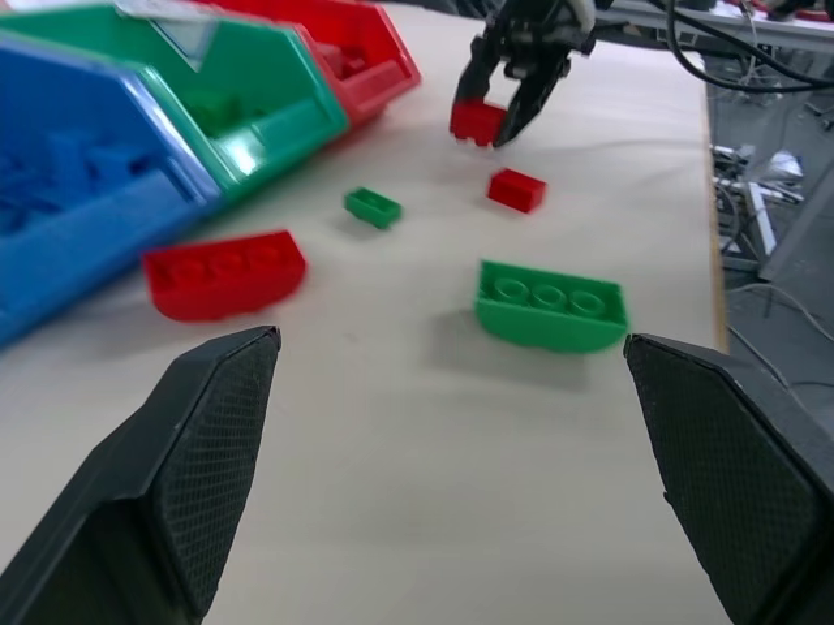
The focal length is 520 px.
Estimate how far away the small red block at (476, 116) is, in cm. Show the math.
True span ≈ 2.7 cm
Edge pixels: (469, 138), (482, 101)
Apparent span = √((482 - 469)² + (138 - 101)²) = 39 px
Distance from the camera = focal length × true span / apparent span = 520 × 2.7 / 39 = 36.0 cm
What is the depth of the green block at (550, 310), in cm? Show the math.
True span ≈ 6.1 cm
Edge pixels: (477, 298), (627, 324)
Apparent span = √((627 - 477)² + (324 - 298)²) = 152 px
Distance from the camera = focal length × true span / apparent span = 520 × 6.1 / 152 = 20.9 cm
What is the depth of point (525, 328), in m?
0.210
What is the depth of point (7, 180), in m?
0.260
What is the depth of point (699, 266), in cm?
28.2
